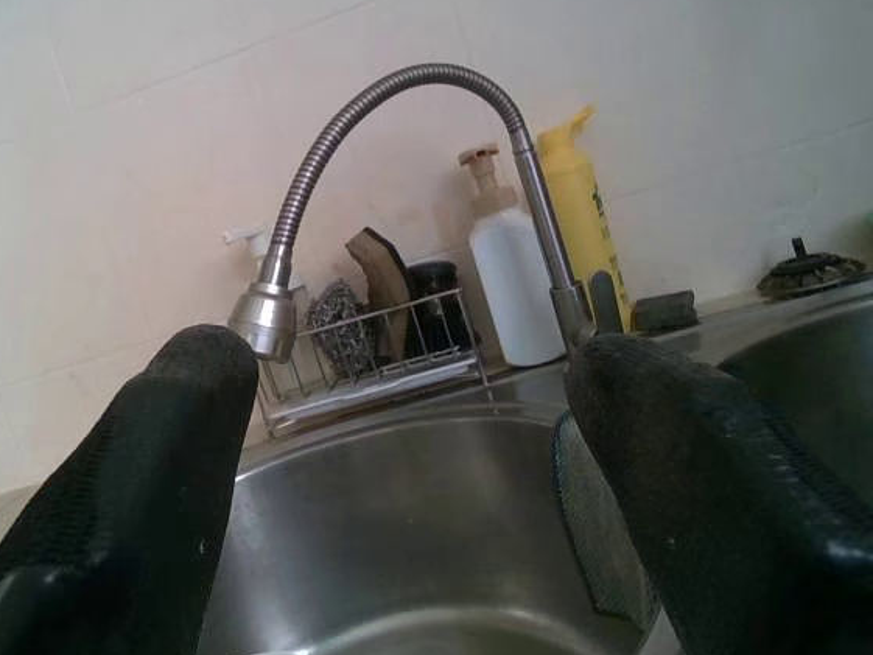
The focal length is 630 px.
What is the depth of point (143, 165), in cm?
61.9
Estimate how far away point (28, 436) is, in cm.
66.5
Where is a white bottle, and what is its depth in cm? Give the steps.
Pixel: (504, 245)
Opposite edges: (476, 147), (539, 362)
Span in pixels = sqrt((539 - 476)^2 + (362 - 147)^2) = 224 px
Actual span ≈ 18.7 cm
Depth = focal length * actual span / span in pixels = 630 * 18.7 / 224 = 52.6 cm
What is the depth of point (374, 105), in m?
0.42
